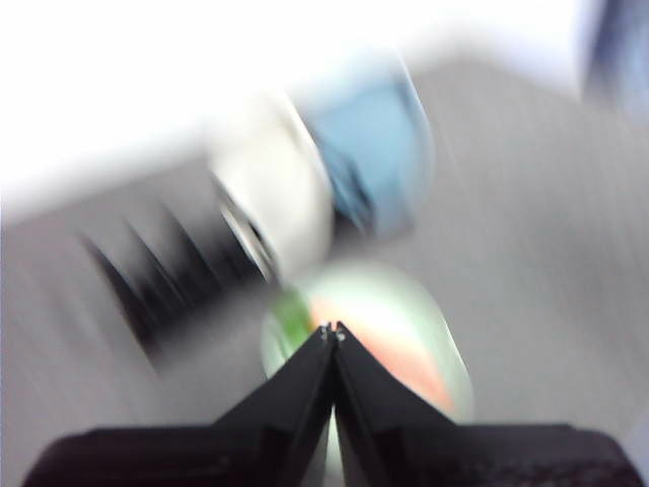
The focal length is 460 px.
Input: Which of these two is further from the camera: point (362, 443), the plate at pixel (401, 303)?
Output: The plate at pixel (401, 303)
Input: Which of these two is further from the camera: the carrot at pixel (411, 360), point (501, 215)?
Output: Point (501, 215)
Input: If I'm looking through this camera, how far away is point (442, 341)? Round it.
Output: 55 cm
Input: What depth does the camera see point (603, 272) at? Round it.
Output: 63 cm
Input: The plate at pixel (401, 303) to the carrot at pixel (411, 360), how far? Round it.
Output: 9 cm
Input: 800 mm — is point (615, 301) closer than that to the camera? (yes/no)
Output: Yes
